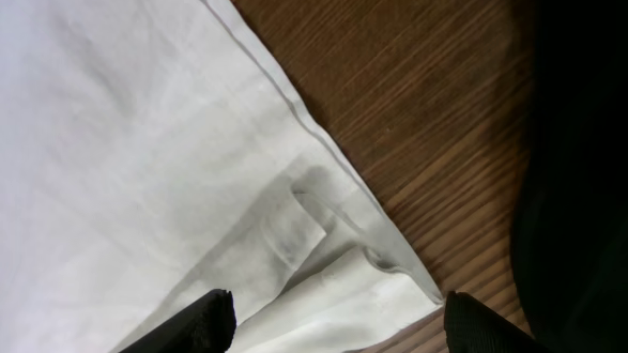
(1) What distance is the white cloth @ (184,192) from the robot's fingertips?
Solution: 13.2 cm.
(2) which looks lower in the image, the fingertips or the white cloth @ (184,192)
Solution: The fingertips.
